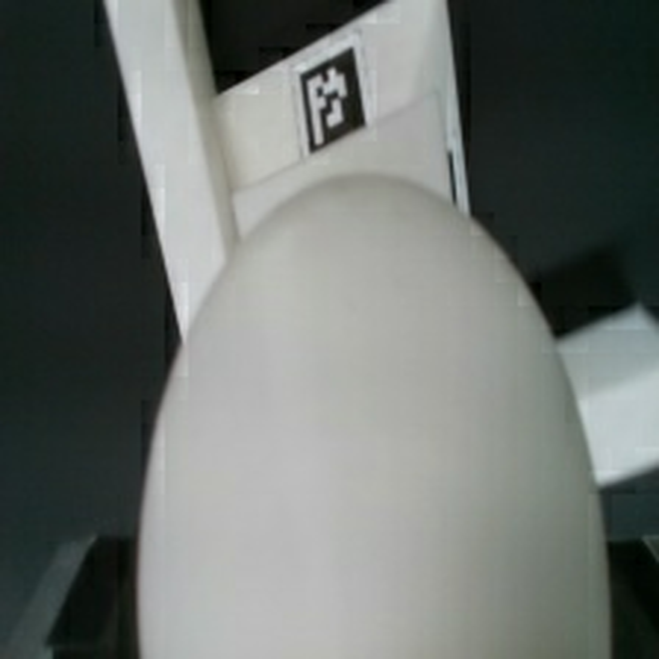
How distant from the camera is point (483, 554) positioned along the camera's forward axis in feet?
0.159

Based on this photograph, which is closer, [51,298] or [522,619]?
[522,619]

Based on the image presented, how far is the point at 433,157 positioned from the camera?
11.9cm

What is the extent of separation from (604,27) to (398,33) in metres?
0.077

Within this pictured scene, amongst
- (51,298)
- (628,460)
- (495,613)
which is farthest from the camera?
(51,298)

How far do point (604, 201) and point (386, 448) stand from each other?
17.0 cm

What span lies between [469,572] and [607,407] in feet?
0.468

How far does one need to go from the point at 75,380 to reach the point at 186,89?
0.328ft

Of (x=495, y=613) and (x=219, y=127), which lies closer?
(x=495, y=613)

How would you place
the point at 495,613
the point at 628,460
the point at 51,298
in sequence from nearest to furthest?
the point at 495,613 < the point at 628,460 < the point at 51,298

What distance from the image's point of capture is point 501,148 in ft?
0.589

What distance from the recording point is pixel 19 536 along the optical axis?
0.215 meters

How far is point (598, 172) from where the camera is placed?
18.1 centimetres

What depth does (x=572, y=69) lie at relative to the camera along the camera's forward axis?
17.4 centimetres

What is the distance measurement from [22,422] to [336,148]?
0.554 feet

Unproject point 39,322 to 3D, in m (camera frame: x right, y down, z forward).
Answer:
(-0.123, 0.000, 0.195)

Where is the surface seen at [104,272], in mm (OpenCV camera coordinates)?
(-94, -12, 191)

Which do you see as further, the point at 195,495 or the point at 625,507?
the point at 625,507

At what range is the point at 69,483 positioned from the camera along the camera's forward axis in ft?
0.686

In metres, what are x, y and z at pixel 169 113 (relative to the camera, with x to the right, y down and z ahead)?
(-0.053, -0.038, 0.148)

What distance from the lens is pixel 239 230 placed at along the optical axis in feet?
0.402

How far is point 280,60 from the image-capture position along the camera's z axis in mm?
174

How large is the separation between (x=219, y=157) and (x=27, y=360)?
0.104 meters
